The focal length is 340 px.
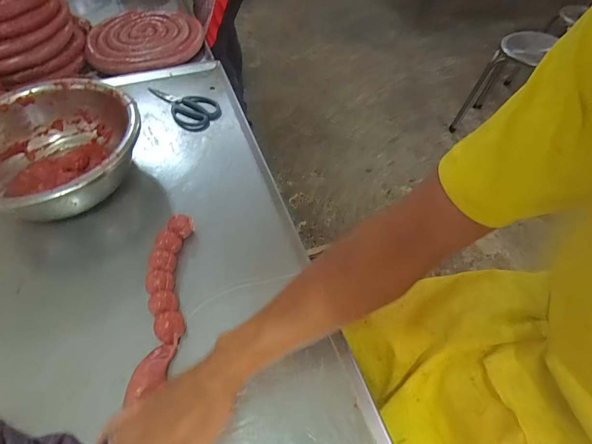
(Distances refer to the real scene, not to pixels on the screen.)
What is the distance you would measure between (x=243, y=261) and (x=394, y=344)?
36.9 centimetres

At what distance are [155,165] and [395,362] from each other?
0.52 m

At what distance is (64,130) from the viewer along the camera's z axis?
0.62 metres

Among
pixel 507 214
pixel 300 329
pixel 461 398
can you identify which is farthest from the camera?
pixel 461 398

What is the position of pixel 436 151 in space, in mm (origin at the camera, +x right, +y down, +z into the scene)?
(745, -385, 1860)

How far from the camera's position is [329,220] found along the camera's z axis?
1.58m

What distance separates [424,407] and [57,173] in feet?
2.16

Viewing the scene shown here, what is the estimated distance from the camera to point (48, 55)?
2.314 ft

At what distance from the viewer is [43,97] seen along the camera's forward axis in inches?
23.35

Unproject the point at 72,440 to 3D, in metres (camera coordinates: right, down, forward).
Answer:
(-0.242, 0.234, 0.375)

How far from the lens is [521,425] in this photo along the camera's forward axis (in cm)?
36.0

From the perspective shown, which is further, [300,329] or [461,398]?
[461,398]

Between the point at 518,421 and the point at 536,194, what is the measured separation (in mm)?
242

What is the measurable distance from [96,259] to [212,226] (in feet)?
0.71

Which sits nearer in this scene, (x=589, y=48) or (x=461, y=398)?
(x=589, y=48)

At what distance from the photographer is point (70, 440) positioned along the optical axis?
0.37 metres

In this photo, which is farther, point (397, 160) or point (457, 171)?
point (397, 160)

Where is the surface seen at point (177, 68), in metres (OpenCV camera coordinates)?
(-0.289, -0.373, 0.793)

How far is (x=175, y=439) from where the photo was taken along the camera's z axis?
13.52 inches

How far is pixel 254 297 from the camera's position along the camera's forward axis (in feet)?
2.50

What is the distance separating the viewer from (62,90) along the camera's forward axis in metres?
0.59

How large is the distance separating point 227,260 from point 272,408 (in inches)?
14.15

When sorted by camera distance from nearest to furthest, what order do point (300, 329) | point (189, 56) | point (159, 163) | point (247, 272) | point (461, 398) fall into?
point (300, 329) < point (461, 398) < point (159, 163) < point (247, 272) < point (189, 56)
